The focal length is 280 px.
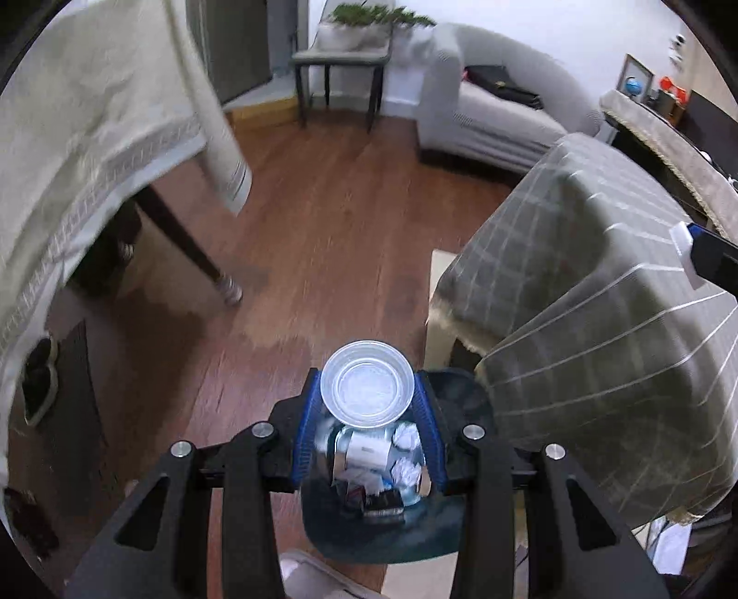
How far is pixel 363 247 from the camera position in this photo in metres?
0.800

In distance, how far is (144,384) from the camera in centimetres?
53.2

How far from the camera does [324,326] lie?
66.0cm

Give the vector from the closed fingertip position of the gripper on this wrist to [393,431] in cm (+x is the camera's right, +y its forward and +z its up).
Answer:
(5.3, 40.0, -21.9)

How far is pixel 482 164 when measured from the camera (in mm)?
1136

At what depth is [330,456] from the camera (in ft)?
1.601

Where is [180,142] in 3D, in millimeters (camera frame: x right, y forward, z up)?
(-238, 257, 208)

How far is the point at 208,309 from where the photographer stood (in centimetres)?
66.0

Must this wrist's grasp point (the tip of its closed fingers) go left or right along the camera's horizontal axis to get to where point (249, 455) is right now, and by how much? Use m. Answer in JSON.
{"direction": "left", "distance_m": 0.031}

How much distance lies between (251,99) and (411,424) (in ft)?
7.507

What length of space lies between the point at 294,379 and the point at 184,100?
556mm

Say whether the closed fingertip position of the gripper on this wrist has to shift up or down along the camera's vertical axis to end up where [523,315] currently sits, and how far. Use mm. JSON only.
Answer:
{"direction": "up", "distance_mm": 24}

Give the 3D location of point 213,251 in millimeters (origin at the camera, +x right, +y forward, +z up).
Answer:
(-467, 763, 165)

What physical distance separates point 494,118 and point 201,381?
1.218 metres

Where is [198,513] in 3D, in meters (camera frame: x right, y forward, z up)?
(-0.043, 0.048, -0.054)

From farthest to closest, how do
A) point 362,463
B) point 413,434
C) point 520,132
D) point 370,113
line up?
point 370,113, point 520,132, point 413,434, point 362,463

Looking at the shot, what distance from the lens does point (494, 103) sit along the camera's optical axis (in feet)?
2.482

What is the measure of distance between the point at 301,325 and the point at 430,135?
0.847 metres

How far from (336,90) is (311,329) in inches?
57.61

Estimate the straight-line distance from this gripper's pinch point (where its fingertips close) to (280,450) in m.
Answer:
0.065

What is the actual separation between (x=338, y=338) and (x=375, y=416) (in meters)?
0.543

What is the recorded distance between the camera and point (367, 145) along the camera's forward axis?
1140 mm

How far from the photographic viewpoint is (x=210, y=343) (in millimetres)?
610

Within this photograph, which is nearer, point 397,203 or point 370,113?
point 397,203

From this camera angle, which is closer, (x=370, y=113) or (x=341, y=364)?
(x=341, y=364)

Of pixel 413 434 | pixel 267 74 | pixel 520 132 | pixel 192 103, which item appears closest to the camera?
pixel 192 103

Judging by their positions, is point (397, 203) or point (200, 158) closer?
point (200, 158)
